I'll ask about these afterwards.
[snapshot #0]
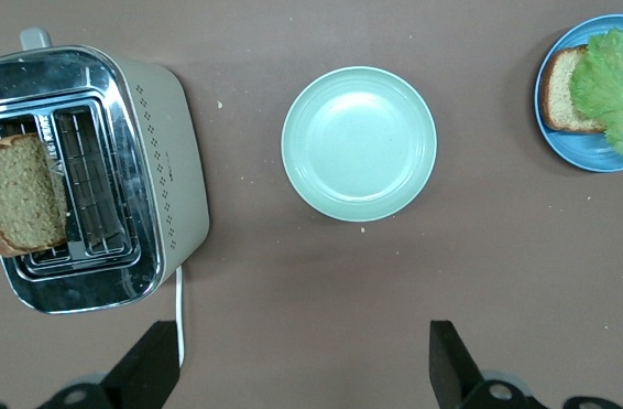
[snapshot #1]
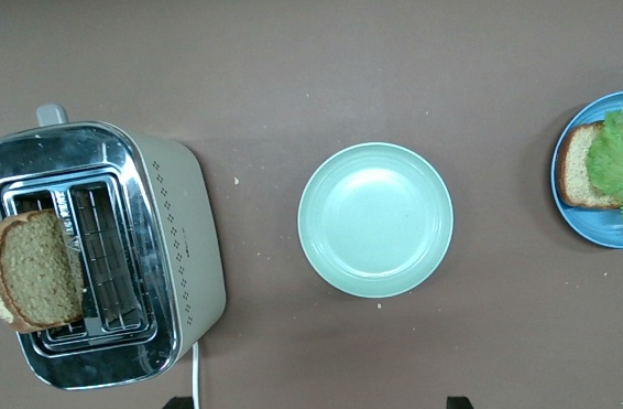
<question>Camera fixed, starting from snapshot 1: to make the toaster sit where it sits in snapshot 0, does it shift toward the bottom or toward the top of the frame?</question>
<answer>toward the top</answer>
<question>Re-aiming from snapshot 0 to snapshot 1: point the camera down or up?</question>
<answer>up</answer>
